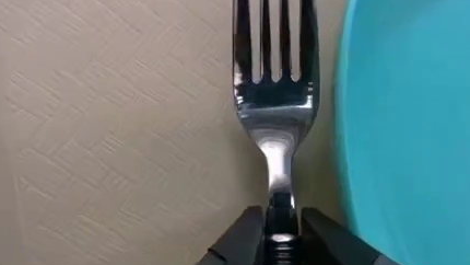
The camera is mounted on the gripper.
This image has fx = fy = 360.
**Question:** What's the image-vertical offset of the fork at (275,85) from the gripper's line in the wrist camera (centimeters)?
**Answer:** Up 4.2cm.

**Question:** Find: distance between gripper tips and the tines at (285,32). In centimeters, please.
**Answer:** Around 5.7cm.

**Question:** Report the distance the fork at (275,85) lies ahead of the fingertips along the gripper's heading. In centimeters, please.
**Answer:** Around 0.8cm.

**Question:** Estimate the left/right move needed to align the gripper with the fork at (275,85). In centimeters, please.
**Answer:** Left 0.5cm.

